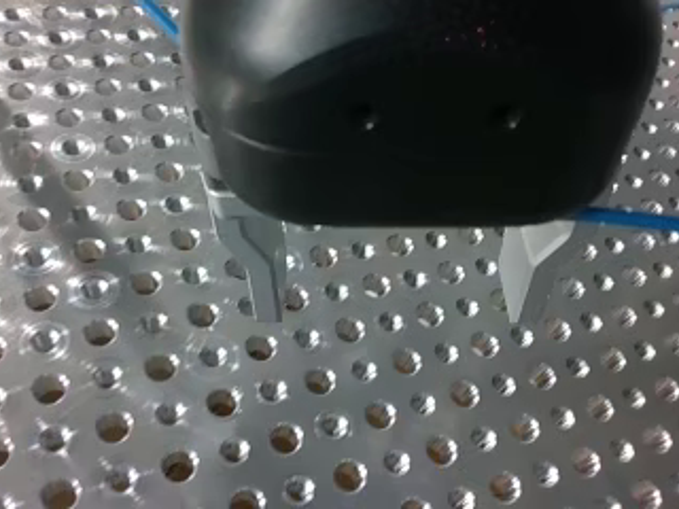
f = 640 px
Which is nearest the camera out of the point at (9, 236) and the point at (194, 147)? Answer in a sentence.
The point at (9, 236) is closer.
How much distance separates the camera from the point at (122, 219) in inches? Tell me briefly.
8.1 inches.
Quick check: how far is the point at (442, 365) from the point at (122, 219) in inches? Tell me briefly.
Estimated: 4.4 inches.
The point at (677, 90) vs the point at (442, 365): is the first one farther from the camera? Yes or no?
yes
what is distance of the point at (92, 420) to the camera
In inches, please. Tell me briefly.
6.6 inches, roughly.
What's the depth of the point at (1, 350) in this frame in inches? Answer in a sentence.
The point at (1, 350) sits about 7.0 inches away.
